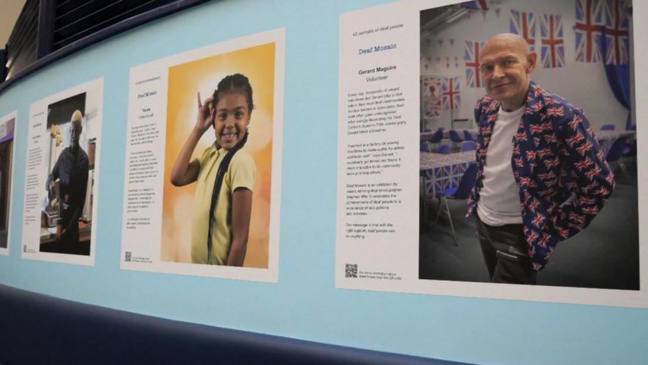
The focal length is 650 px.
In terms of distance to the camera, between the exhibition poster at pixel 206,161 and the point at 334,144 the larger belongs to the exhibition poster at pixel 206,161.
The camera depth at the point at 294,64 is 1.43 m.
In the real scene, the point at 377,201 and the exhibition poster at pixel 206,161 are separated by 0.49 m, point to point.
Looking through the camera, the point at 554,257 is about 1.13 m away.
The camera is separated from the point at 377,201 by 1.29 m.
Straight-line distance, the point at 554,257 to the point at 294,64: 0.68 m.
